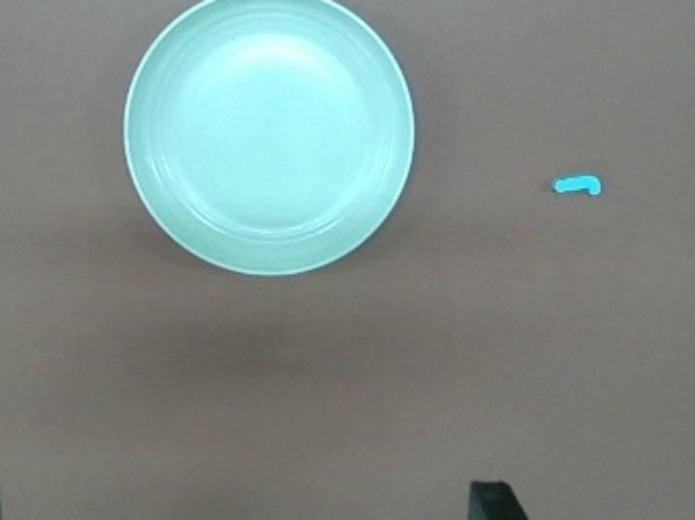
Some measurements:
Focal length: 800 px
Self-check: in my camera frame, up or down to aim at the green plate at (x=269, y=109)? Tell me briefly.
Answer: The answer is up.
Forward distance along the gripper's axis, fingertips to the green plate? No need to be exact. Tell me briefly.
Answer: About 40 centimetres along the axis.
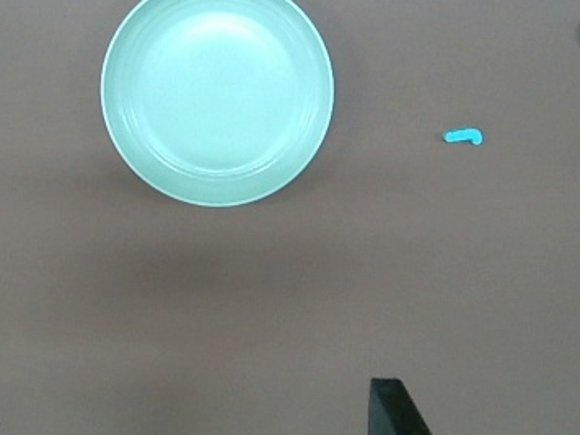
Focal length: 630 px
Self-check: in my camera frame, up or down to aim at the green plate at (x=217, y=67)? Tell me briefly.
Answer: The answer is up.
Forward distance along the gripper's axis, fingertips to the green plate? No need to be exact. Tell me briefly.
Answer: About 40 centimetres along the axis.
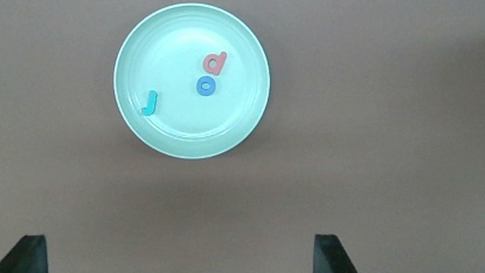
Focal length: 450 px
Self-check: in my camera frame, up or down to aim at the green plate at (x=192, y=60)? Tell me briefly.
Answer: The answer is up.
Forward distance along the gripper's axis, fingertips to the green plate? No need to be exact. Tell me briefly.
Answer: About 43 centimetres along the axis.
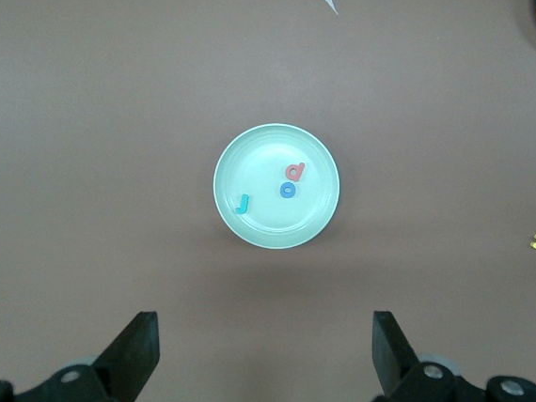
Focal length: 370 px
Forward distance along the gripper's axis, fingertips to the green plate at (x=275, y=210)? No need to be exact. Tell me briefly.
Answer: About 43 centimetres along the axis.
